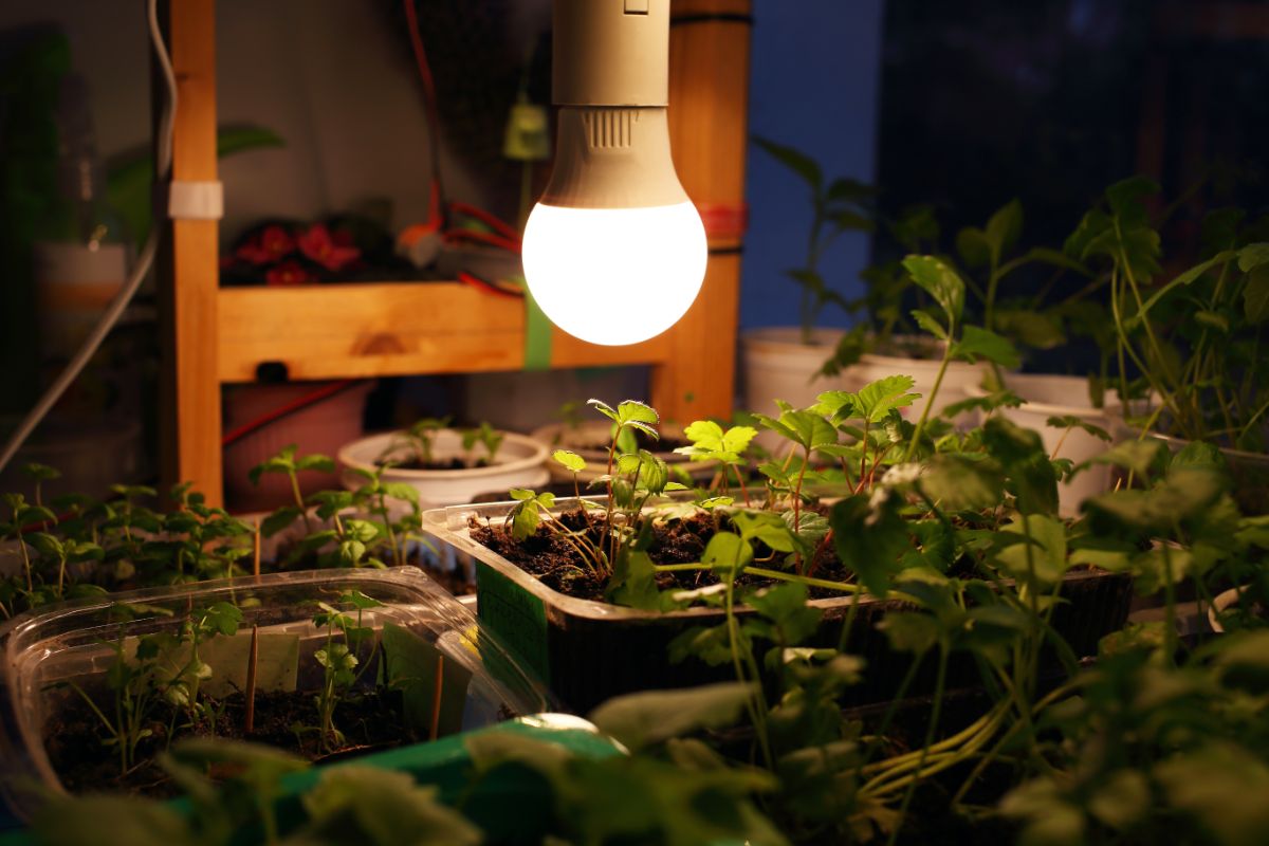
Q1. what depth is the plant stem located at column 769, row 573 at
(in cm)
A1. About 62.4 cm

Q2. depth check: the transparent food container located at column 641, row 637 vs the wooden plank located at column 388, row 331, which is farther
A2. The wooden plank

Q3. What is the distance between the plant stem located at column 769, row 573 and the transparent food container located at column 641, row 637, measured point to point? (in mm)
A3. About 48 mm

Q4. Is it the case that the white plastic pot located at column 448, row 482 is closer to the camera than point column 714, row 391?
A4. Yes

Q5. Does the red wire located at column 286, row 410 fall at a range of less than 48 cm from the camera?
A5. No

